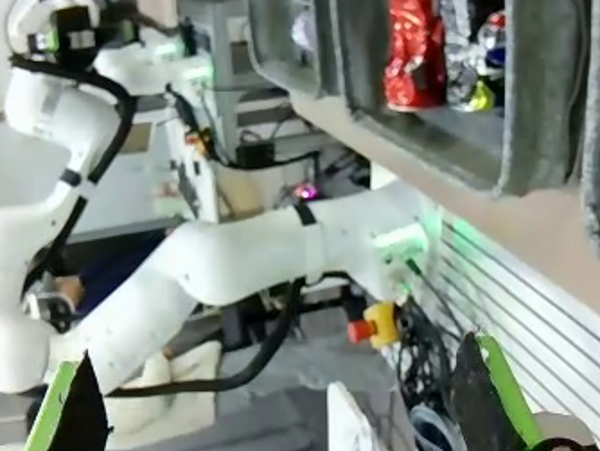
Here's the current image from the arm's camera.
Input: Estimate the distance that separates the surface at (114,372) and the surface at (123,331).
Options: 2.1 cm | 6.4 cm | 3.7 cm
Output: 6.4 cm
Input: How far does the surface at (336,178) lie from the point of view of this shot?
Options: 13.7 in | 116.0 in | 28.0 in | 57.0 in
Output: 116.0 in
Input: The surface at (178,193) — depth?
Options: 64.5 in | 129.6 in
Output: 129.6 in
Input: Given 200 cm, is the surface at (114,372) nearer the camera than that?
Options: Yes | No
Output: Yes
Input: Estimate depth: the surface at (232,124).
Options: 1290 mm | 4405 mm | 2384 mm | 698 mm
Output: 2384 mm
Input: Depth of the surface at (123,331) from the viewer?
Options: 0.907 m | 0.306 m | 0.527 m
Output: 0.907 m
